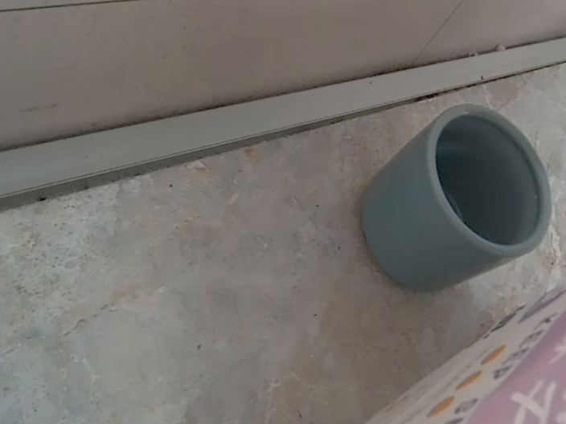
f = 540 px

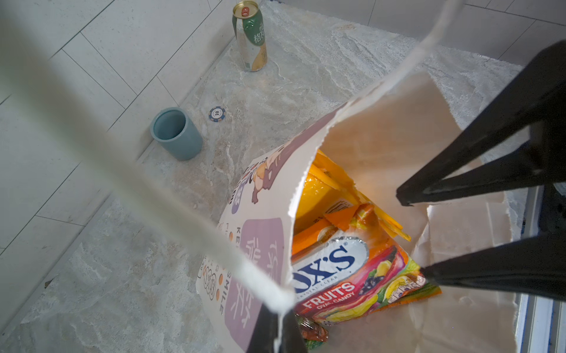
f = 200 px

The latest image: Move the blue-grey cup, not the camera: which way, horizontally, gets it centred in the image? right
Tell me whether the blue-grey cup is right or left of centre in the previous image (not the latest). right
